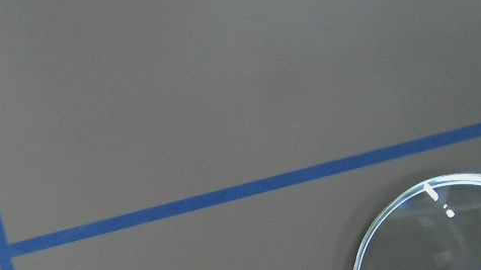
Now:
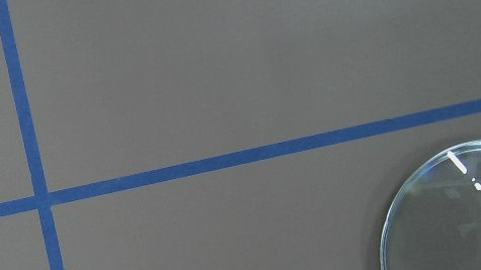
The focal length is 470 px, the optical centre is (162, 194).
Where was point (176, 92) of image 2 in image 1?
[137, 135]
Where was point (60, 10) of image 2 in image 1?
[14, 55]
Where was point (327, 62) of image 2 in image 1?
[290, 98]
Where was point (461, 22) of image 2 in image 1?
[426, 52]
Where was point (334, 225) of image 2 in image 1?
[304, 265]
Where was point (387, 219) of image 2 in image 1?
[357, 258]
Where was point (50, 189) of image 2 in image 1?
[9, 240]
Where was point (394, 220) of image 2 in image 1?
[365, 258]
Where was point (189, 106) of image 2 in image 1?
[151, 149]
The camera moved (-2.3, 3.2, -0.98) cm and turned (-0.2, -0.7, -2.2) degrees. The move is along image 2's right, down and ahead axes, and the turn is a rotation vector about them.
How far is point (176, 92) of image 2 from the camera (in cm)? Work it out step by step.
Same point in image 1: (137, 135)
Lens distortion: small
With the camera's turn undone = (137, 135) rotated by (0.2, 0.7, 2.2) degrees = (145, 133)
Shift in y = 133 − 92 = 41 px
Pixels from centre = 133 − 194 = -61 px
Depth = (focal length × move down − pixels from centre × move ahead) ÷ shift = (470 × 3.2 − (-61) × (-0.98)) ÷ 41 = (1504 − 59.78) ÷ 41 = 1444.22 ÷ 41 = 35.2 cm
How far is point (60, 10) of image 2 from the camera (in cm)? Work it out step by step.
Same point in image 1: (14, 55)
Lens distortion: small
With the camera's turn undone = (14, 55) rotated by (0.2, 0.7, 2.2) degrees = (26, 48)
Shift in y = 48 − 10 = 38 px
Pixels from centre = 48 − 194 = -146 px
Depth = (focal length × move down − pixels from centre × move ahead) ÷ shift = (470 × 3.2 − (-146) × (-0.98)) ÷ 38 = (1504 − 143.08) ÷ 38 = 1360.92 ÷ 38 = 35.8 cm
